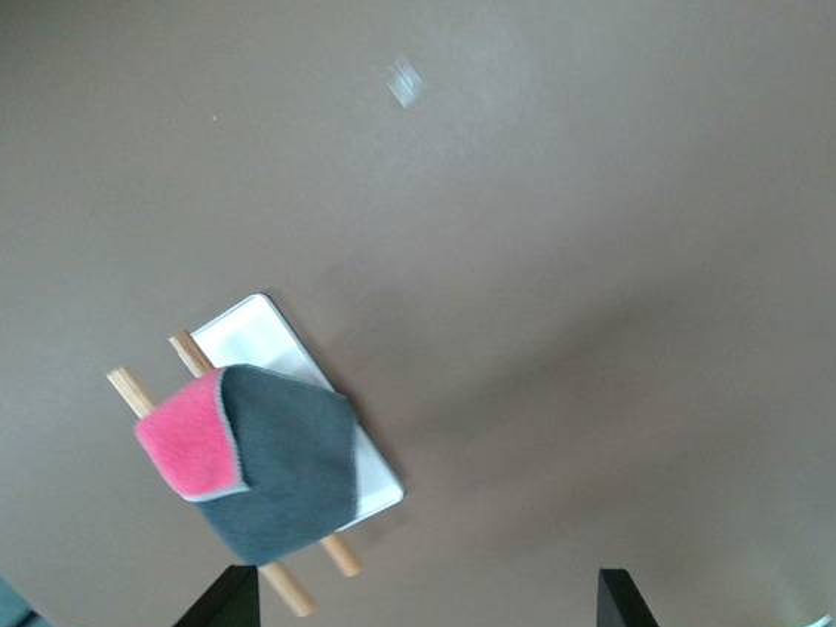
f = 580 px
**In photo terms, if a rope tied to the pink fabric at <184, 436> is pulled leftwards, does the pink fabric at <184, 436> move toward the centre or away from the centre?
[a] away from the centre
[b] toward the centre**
a

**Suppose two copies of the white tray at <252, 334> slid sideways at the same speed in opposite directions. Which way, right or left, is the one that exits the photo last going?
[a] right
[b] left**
a

